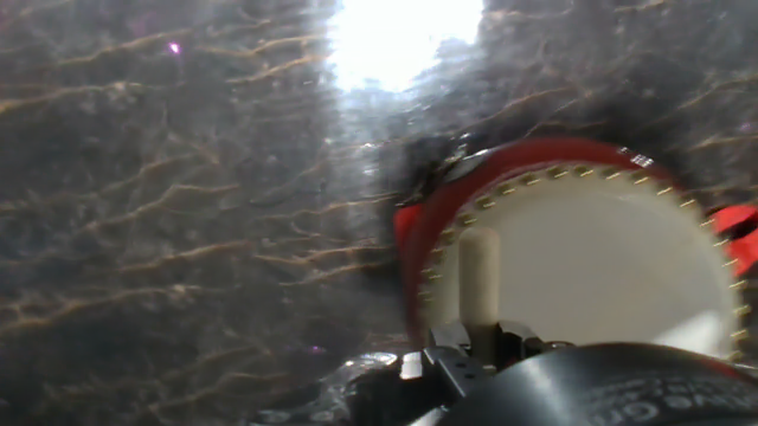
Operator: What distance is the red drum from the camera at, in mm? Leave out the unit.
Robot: 264
